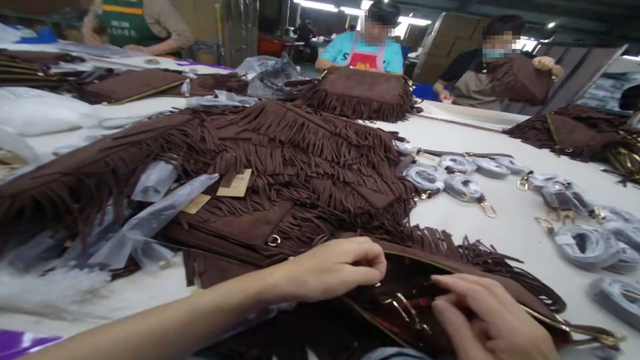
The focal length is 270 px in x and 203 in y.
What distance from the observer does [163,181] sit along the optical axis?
1.187 ft

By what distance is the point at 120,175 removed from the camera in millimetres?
374

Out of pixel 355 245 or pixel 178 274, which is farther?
pixel 178 274

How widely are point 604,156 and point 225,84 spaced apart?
1485 millimetres

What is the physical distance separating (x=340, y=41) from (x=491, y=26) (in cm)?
84.1

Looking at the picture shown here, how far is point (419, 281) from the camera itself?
335mm

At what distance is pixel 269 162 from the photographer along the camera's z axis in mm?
452

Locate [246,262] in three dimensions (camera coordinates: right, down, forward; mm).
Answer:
(-91, 137, 349)

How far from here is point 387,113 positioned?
98.1cm

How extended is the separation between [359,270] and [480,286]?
10.7cm

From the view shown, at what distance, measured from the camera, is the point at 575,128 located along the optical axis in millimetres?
999

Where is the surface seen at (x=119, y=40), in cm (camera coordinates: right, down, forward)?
(-114.5, -106.7, 152.7)

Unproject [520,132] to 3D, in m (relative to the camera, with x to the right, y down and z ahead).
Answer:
(0.871, -0.274, 1.092)

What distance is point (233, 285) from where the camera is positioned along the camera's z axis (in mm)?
225

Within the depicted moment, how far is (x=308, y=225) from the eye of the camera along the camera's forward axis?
38.8 centimetres

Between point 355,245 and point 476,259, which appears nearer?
point 355,245

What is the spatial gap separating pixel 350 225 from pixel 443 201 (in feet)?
0.85

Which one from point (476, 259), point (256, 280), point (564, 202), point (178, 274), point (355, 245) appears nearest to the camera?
point (256, 280)

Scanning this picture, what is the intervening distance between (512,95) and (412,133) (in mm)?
623

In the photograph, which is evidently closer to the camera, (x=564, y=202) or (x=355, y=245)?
(x=355, y=245)

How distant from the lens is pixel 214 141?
0.44 m

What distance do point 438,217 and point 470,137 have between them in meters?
0.68

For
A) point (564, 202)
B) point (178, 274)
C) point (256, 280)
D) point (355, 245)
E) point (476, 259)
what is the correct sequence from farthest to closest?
point (564, 202)
point (476, 259)
point (178, 274)
point (355, 245)
point (256, 280)
